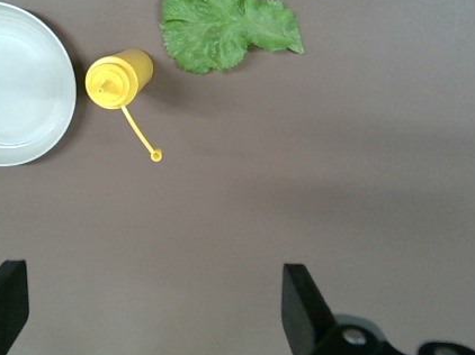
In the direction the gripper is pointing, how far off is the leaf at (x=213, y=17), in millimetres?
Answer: Roughly 351 millimetres.
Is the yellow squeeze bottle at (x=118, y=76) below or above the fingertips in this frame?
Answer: Above.
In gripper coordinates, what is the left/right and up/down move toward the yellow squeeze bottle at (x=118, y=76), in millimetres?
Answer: Left: 46 millimetres, up: 68 millimetres.
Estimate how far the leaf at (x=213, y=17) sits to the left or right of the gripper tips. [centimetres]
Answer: Right: 4.4 centimetres.
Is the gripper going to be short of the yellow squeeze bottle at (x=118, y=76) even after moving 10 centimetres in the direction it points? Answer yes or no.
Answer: Yes.
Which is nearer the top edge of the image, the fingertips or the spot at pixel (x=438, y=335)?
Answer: The fingertips.
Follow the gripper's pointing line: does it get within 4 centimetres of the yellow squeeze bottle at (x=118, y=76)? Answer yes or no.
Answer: No.
